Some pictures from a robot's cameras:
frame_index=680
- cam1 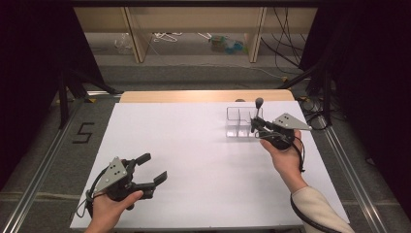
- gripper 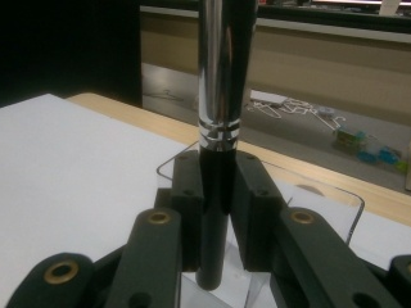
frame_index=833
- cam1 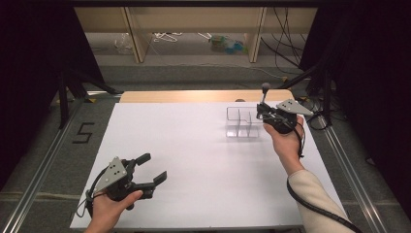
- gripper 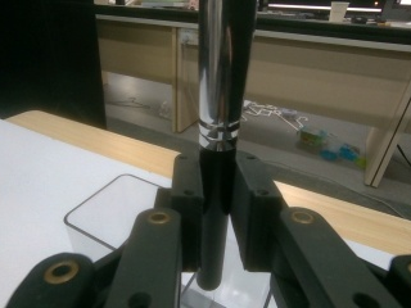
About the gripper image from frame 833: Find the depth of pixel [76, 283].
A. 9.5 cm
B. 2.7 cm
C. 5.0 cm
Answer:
C.
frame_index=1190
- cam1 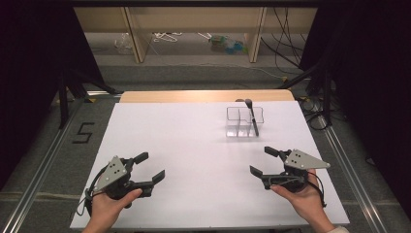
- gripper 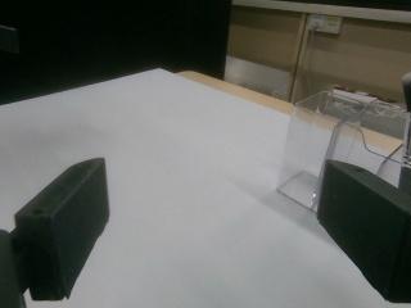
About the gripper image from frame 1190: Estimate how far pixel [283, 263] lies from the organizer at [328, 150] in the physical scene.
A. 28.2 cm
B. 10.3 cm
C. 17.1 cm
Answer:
B.
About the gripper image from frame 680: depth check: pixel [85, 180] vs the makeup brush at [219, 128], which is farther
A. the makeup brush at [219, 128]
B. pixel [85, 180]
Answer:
B.
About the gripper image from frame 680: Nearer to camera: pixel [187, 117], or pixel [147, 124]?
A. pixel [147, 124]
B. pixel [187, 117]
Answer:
A.
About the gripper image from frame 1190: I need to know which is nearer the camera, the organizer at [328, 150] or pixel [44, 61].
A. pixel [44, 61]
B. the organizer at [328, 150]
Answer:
B.
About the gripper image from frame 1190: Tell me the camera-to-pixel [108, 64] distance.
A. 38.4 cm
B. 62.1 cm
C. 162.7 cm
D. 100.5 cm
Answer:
D.
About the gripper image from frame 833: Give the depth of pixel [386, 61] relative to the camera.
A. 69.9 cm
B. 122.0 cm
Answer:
B.
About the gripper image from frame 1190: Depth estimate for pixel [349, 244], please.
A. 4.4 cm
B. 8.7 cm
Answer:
B.
